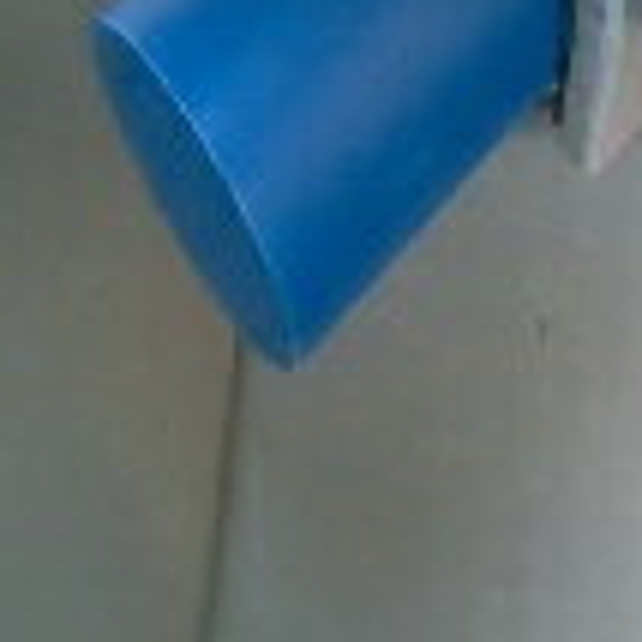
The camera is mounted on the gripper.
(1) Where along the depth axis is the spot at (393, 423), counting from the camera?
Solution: 31.0 cm
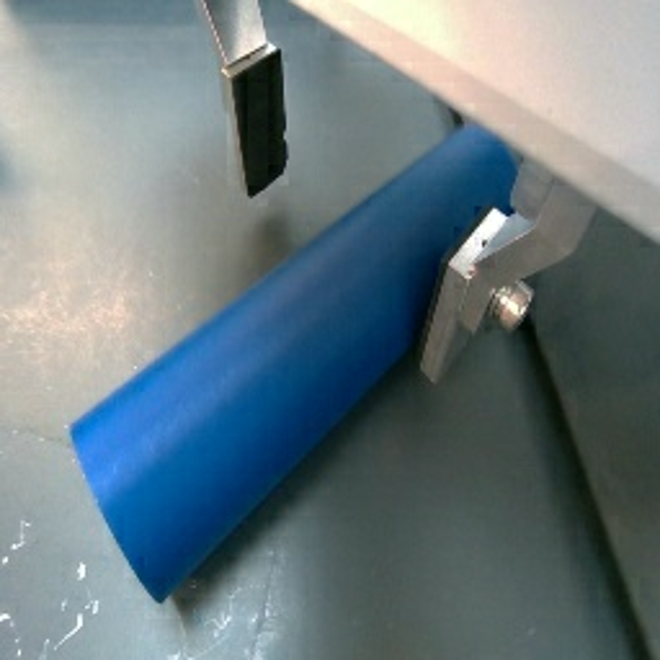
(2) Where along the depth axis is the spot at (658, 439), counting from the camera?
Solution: 11.3 cm
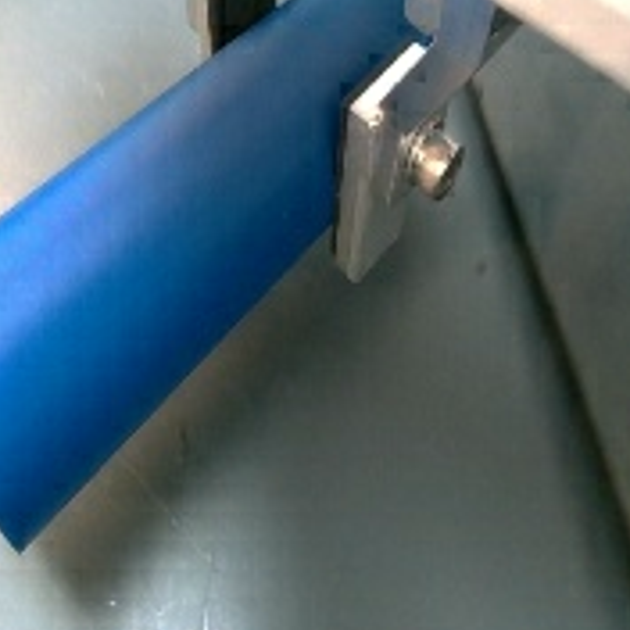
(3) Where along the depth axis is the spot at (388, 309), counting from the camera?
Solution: 16.3 cm
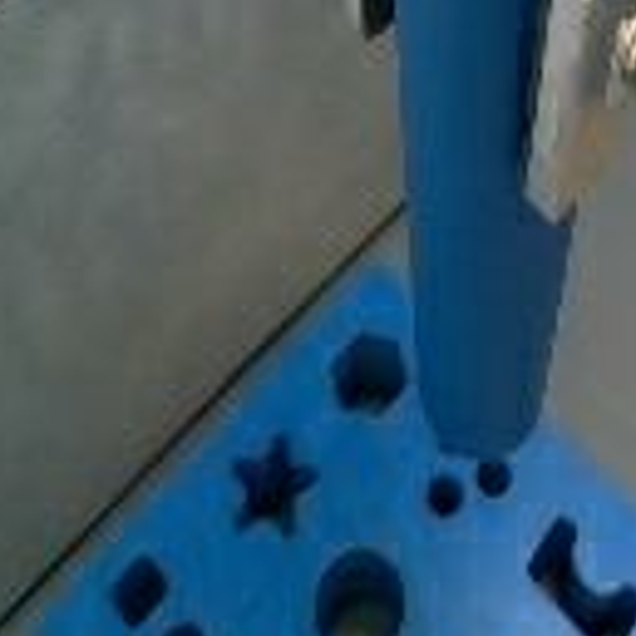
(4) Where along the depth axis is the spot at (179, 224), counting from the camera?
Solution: 47.4 cm
